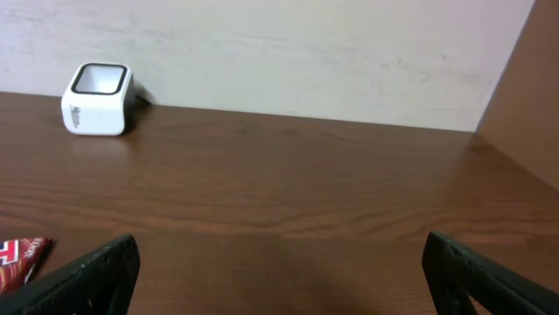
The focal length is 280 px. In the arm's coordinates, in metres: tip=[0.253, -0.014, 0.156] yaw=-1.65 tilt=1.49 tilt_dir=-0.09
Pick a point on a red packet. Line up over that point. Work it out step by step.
Red packet: pixel (22, 252)
Spot straight below the gripper: below the picture
Gap right in the picture ≈ -0.207 m
Gap up in the picture ≈ 0.101 m
Picture right, in the arm's axes = (cos(yaw), sin(yaw)) = (cos(-1.65), sin(-1.65)) = (-0.079, -0.997)
Picture up, in the arm's axes = (-sin(yaw), cos(yaw)) = (0.997, -0.079)
Move = gap right × picture right + gap up × picture up = -0.207 × (-0.079, -0.997) + 0.101 × (0.997, -0.079) = (0.117, 0.198) m
New position = tip + move = (0.253, -0.014) + (0.117, 0.198) = (0.370, 0.184) m
Distance to move = √(0.117² + 0.198²) = 0.230 m
Lined up to begin with (within 0.02 m)? 0.230 ≥ 0.02, so no
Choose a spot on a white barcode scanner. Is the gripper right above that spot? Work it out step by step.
White barcode scanner: pixel (100, 94)
Spot straight below the gripper: below the picture
Gap right in the picture ≈ -0.265 m
Gap up in the picture ≈ 0.348 m
Picture right, in the arm's axes = (cos(yaw), sin(yaw)) = (cos(-1.65), sin(-1.65)) = (-0.079, -0.997)
Picture up, in the arm's axes = (-sin(yaw), cos(yaw)) = (0.997, -0.079)
Move = gap right × picture right + gap up × picture up = -0.265 × (-0.079, -0.997) + 0.348 × (0.997, -0.079) = (0.368, 0.237) m
New position = tip + move = (0.253, -0.014) + (0.368, 0.237) = (0.621, 0.223) m
Distance to move = √(0.368² + 0.237²) = 0.438 m
Lined up (within 0.02 m)? 0.438 ≥ 0.02, so no
